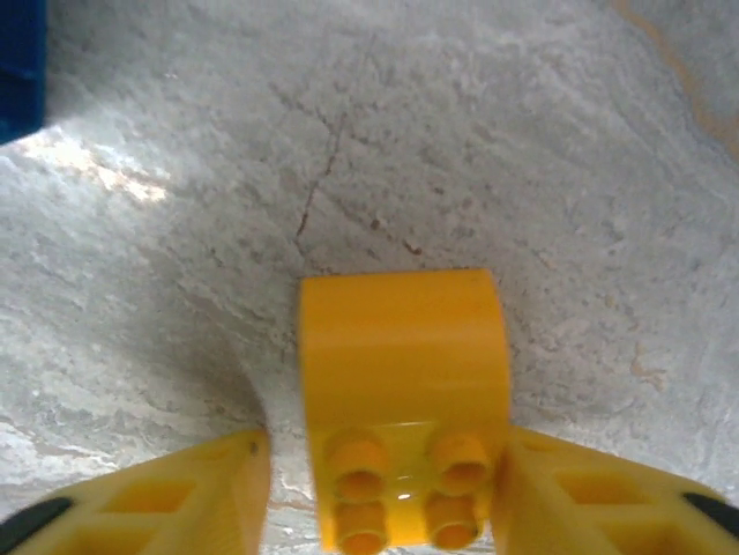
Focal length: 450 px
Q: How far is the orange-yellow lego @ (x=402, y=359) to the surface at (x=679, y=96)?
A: Somewhere around 6 cm.
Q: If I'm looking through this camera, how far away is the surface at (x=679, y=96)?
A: 7 cm or so.
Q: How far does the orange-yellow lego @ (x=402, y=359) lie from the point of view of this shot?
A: Estimated at 7 cm.
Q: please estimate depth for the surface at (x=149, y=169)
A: I'd estimate 7 cm.
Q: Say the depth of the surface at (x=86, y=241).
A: About 7 cm from the camera.
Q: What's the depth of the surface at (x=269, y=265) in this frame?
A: Looks like 7 cm.
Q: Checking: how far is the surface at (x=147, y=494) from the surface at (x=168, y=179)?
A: Best guess: 5 cm.
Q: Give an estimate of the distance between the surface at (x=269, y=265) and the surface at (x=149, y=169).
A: Estimated: 2 cm.
